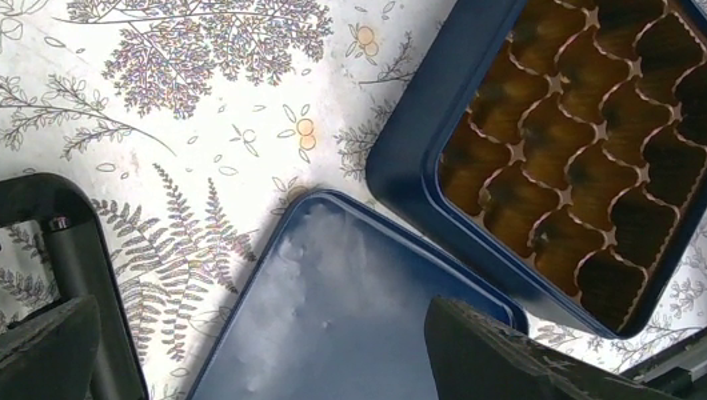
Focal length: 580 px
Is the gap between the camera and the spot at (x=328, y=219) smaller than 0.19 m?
No.
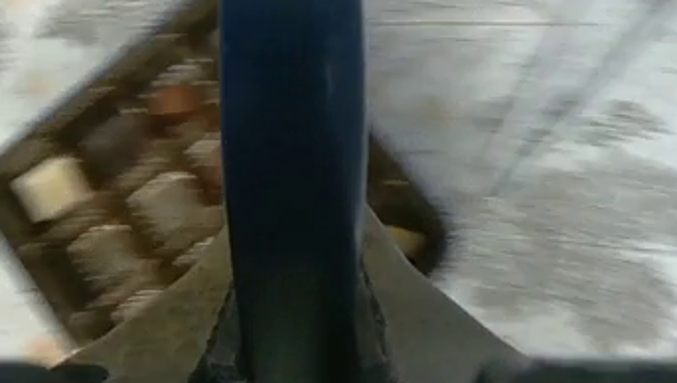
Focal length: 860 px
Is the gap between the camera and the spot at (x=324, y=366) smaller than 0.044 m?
No.
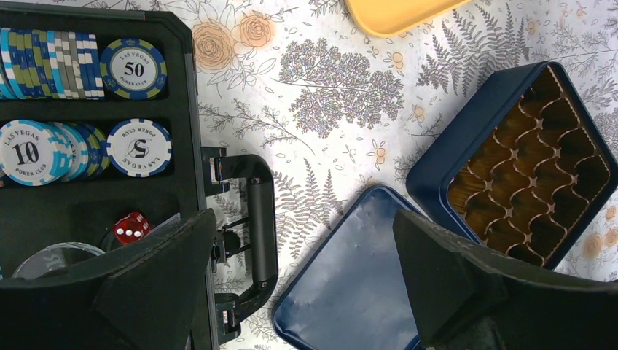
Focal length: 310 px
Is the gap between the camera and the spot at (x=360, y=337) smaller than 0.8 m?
Yes.
